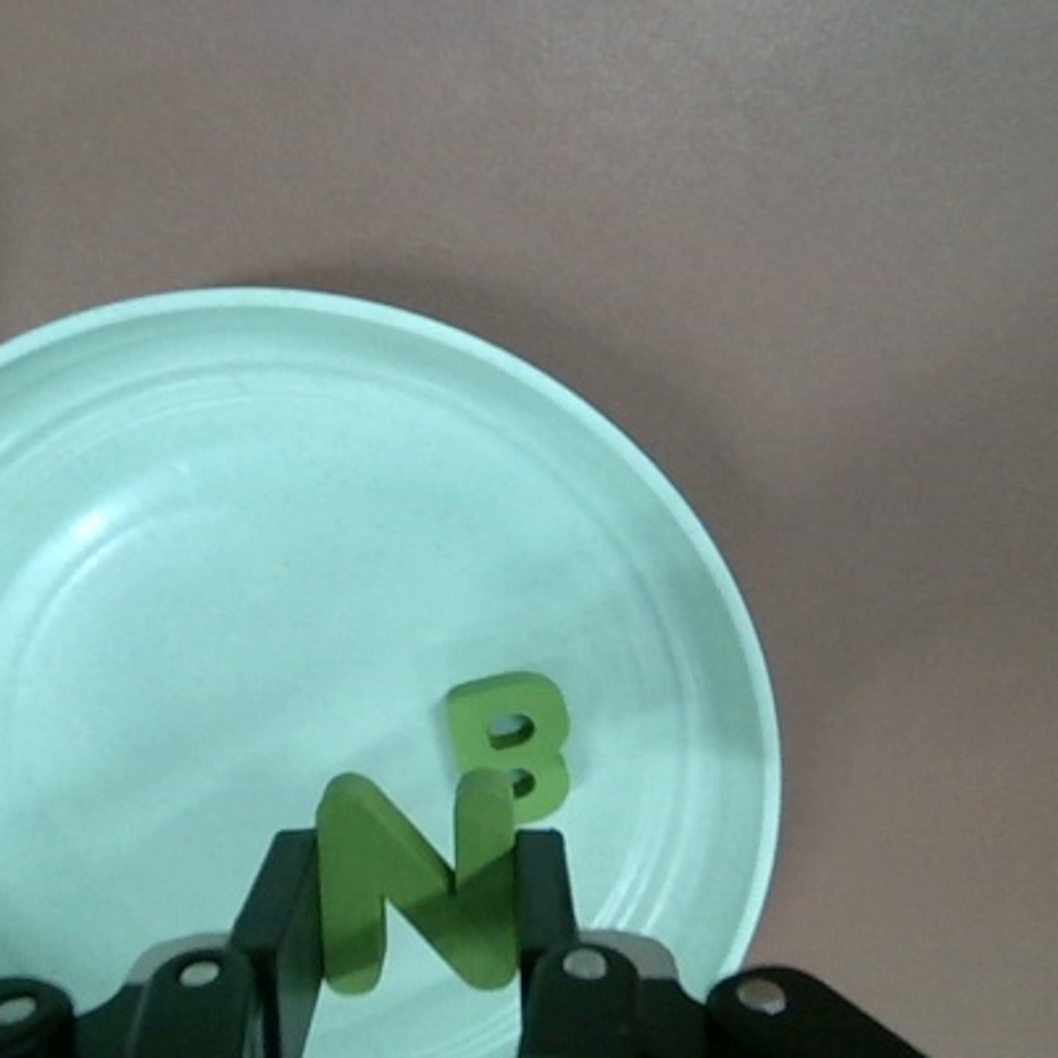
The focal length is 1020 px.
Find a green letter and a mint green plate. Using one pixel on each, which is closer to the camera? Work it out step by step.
Green letter: at (377, 859), depth ≈ 14.4 cm
Mint green plate: at (177, 564), depth ≈ 20.9 cm
Comparison: 14.4 < 20.9
Closer to the camera: green letter
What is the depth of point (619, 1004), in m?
0.109
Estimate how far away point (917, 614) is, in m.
0.222
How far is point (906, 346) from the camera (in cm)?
21.0
